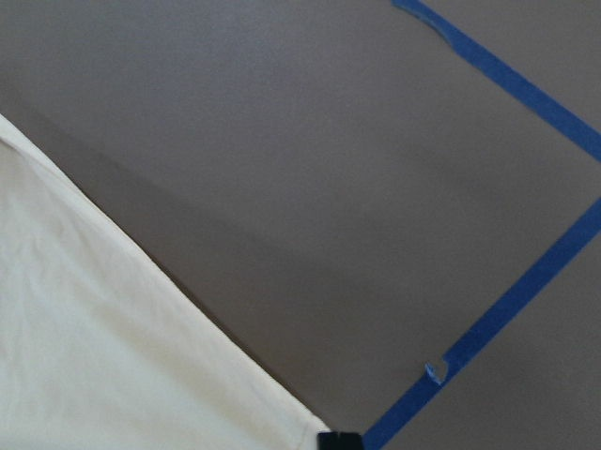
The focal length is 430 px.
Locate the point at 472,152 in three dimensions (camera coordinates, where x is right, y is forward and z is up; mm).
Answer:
(83, 210, 35)

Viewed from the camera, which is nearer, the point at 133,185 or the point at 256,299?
the point at 256,299

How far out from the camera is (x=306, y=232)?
22.7cm

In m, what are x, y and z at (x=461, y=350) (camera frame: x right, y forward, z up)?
(0.075, 0.203, -0.059)

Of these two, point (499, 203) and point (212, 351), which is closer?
point (499, 203)

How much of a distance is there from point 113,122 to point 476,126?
0.673 ft

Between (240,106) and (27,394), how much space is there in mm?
209

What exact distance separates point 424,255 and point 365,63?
10.4 centimetres

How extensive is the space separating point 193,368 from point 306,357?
0.200 feet

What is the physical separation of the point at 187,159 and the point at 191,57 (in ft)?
0.199

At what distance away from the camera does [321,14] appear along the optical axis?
0.236 meters

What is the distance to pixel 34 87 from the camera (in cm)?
27.8

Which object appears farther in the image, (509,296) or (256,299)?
(256,299)

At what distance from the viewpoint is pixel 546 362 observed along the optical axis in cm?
19.4

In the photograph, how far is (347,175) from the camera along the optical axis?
22.4cm

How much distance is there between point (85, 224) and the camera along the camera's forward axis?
257 millimetres

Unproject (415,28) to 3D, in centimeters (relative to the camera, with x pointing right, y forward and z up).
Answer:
(5.8, 22.3, 10.0)

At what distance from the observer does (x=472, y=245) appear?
20.6 centimetres

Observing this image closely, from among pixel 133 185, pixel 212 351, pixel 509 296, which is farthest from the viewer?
pixel 133 185

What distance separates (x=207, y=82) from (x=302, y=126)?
6.4 centimetres

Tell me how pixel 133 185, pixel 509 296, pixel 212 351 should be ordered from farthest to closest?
pixel 133 185
pixel 212 351
pixel 509 296

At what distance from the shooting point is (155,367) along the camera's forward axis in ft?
0.773

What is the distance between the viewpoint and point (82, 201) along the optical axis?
26.0 centimetres
